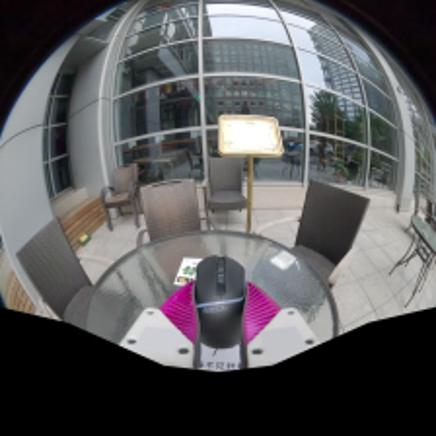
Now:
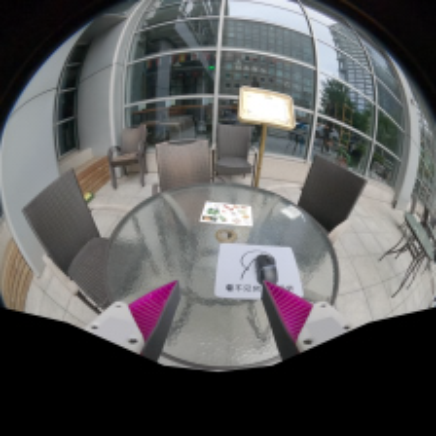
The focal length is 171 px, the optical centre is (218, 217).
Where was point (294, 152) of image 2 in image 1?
[291, 176]
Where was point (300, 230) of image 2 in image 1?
[294, 282]
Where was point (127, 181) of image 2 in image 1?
[123, 223]
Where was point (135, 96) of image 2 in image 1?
[125, 132]
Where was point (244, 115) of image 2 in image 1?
[225, 148]
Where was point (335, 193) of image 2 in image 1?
[336, 220]
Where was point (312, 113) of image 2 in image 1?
[303, 132]
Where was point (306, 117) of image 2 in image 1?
[298, 137]
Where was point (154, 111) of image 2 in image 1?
[147, 148]
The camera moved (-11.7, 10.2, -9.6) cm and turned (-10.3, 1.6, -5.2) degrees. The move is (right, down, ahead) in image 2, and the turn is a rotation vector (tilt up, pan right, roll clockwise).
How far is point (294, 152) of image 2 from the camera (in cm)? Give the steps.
Same point in image 1: (291, 176)
Lens distortion: too large to triangulate
Depth by eye: about 294.2 cm
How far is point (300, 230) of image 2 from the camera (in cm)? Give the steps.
Same point in image 1: (294, 282)
Lens distortion: too large to triangulate
Depth by eye: about 67.3 cm
